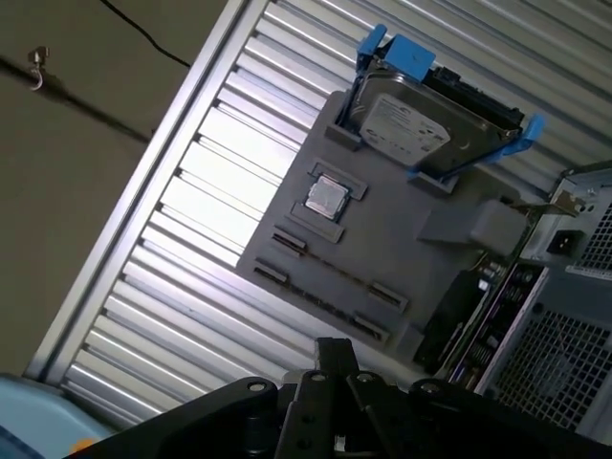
farther item, the ram at <458, 310> vs point <12, 273> ... point <12, 273>
point <35, 273> depth from viewpoint (centimetres) ... 114.0
3D distance between the ram at <458, 310> and point <204, 193> (centimetres) ... 25.8
greater camera distance (point <417, 421>, point <578, 90>) ... point <578, 90>
